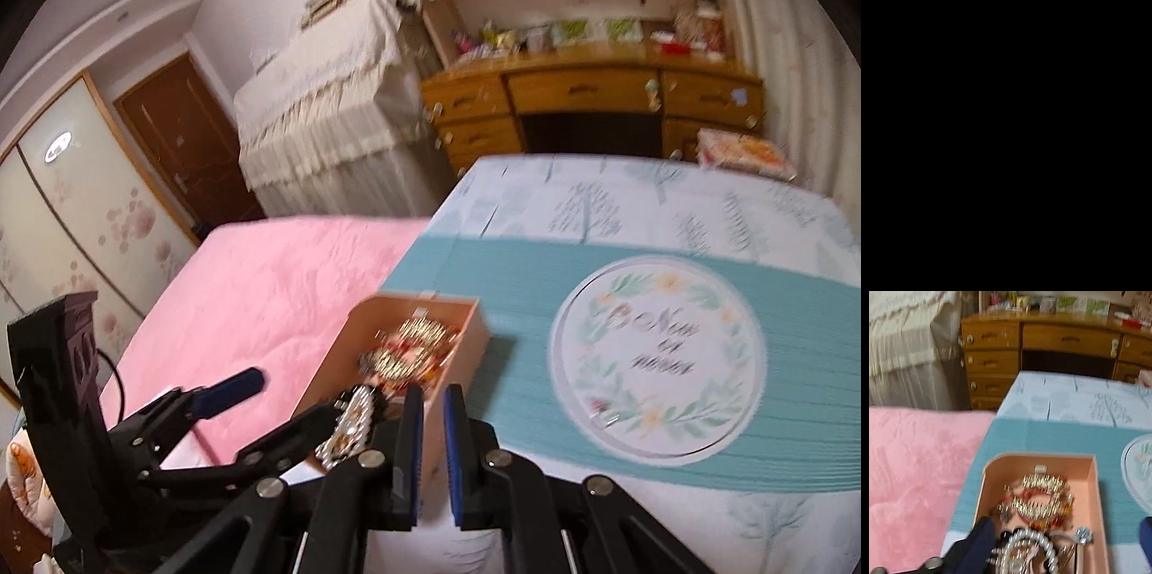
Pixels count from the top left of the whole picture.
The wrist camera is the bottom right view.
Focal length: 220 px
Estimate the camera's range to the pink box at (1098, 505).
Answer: 19.7 centimetres
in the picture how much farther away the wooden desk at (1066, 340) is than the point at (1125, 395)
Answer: 53.1 centimetres
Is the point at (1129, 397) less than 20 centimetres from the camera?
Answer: No
